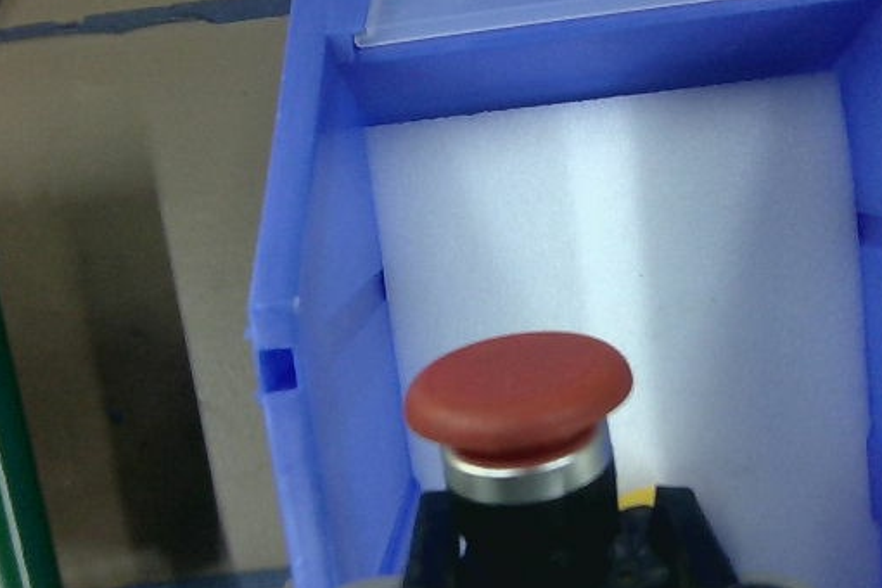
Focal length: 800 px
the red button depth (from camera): 6 in
